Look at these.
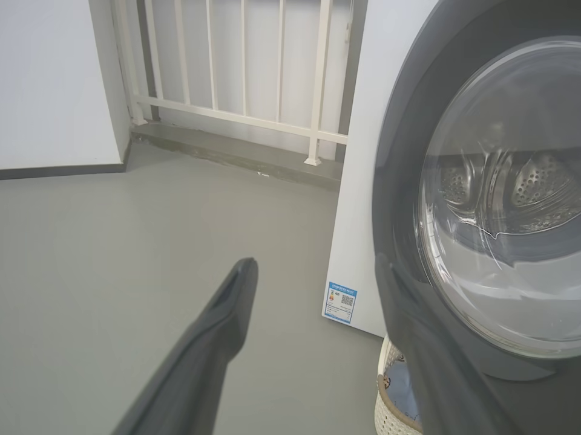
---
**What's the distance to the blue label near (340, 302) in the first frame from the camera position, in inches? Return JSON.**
{"value_in": 26.5}

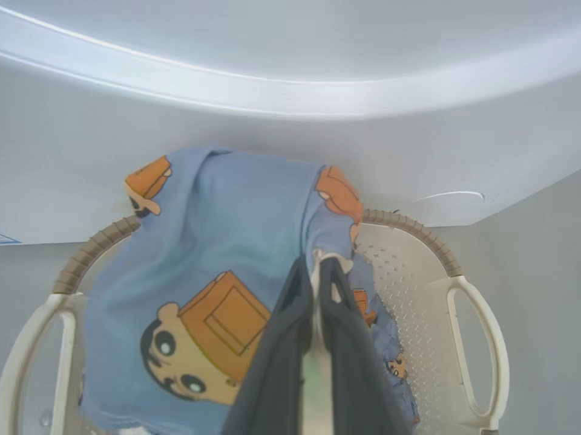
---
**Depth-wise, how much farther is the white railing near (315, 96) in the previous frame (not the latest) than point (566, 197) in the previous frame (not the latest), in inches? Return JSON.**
{"value_in": 31.3}

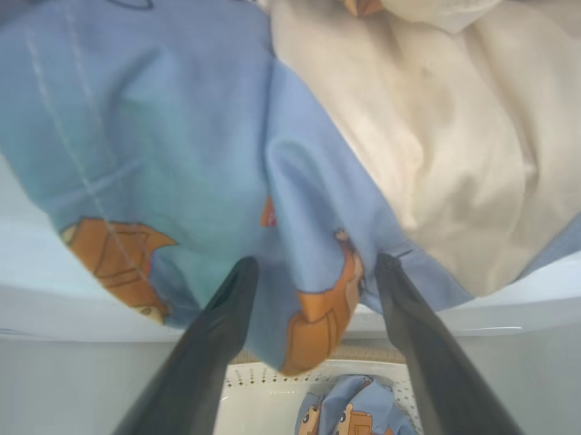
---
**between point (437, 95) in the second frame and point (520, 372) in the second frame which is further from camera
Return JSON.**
{"value": "point (520, 372) in the second frame"}

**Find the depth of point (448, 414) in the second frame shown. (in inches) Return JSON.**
{"value_in": 8.8}

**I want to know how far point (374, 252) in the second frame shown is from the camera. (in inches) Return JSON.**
{"value_in": 11.0}

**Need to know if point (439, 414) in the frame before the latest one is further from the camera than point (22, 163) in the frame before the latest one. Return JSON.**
{"value": true}

